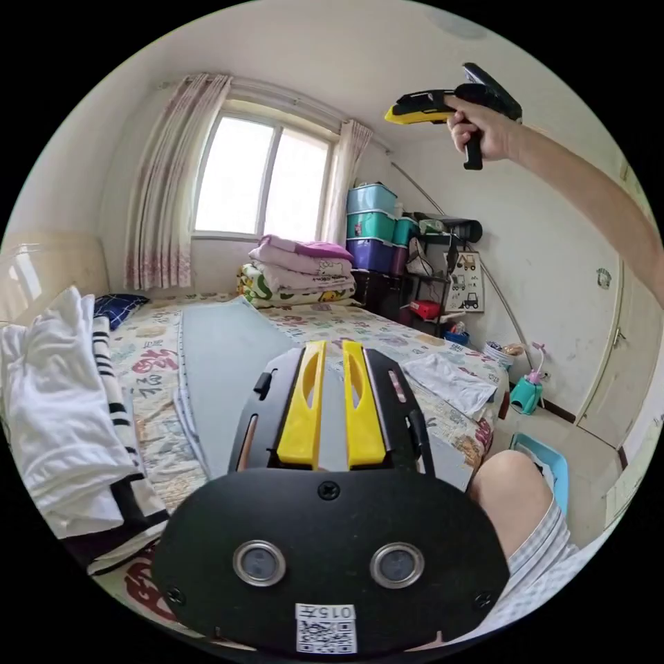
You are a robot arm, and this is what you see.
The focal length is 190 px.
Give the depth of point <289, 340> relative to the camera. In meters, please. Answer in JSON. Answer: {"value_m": 1.06}
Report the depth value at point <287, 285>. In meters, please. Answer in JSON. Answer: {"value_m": 1.63}
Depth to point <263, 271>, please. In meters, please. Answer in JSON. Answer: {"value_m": 1.57}
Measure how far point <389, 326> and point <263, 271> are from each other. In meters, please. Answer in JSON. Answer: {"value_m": 1.20}
